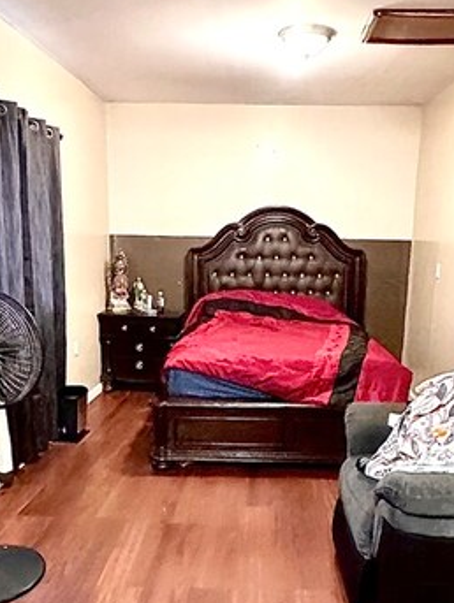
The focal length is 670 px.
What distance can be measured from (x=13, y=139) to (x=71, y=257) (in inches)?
52.7

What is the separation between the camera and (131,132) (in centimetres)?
576

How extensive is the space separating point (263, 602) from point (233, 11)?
263 centimetres

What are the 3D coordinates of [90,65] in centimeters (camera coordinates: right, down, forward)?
(-87, -149, 451)

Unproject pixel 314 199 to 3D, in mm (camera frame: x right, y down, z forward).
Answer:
(731, -822, 5665)

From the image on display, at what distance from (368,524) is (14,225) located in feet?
7.56

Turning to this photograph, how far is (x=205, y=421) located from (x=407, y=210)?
290 cm

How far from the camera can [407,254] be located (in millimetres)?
5685

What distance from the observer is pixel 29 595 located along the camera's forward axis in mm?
2424

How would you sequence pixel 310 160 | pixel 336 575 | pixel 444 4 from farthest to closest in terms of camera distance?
1. pixel 310 160
2. pixel 444 4
3. pixel 336 575

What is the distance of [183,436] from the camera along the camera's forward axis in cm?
373

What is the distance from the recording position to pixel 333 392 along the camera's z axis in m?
3.73

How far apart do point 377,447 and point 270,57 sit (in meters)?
2.51

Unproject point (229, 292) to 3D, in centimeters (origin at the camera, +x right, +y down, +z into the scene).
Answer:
(3, -5, 540)

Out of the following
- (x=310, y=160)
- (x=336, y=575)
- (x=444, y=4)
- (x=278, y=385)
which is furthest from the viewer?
(x=310, y=160)

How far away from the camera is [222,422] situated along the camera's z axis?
12.2 ft

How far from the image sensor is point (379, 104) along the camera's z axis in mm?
5475

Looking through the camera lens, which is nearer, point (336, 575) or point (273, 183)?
point (336, 575)

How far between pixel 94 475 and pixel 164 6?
238cm

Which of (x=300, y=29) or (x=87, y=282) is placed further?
(x=87, y=282)

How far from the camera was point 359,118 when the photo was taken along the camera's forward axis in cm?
561

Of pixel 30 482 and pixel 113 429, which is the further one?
pixel 113 429

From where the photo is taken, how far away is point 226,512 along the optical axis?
317 cm
